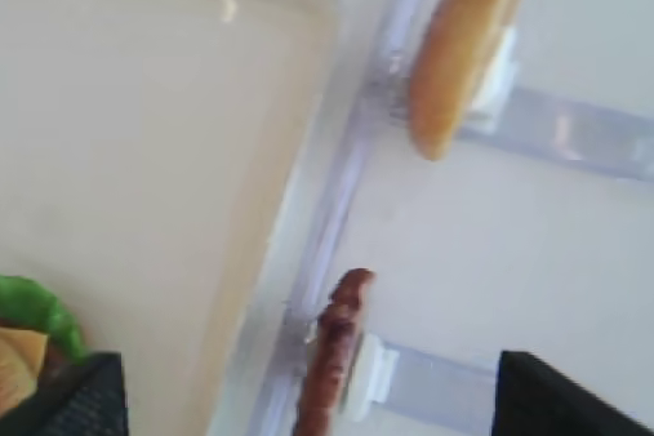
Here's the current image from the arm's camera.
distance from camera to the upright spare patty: 24 centimeters
